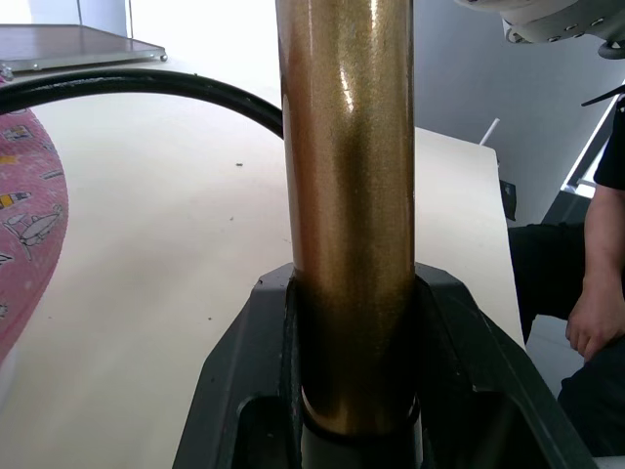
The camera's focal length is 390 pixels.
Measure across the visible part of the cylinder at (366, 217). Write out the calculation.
True span ~ 2.4 cm
Edge pixels: (291, 218), (413, 217)
Span in pixels = sqrt((413 - 291)**2 + (218 - 217)**2) = 122 px
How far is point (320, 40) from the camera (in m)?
0.067
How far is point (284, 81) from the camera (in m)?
0.075
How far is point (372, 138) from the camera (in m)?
0.069
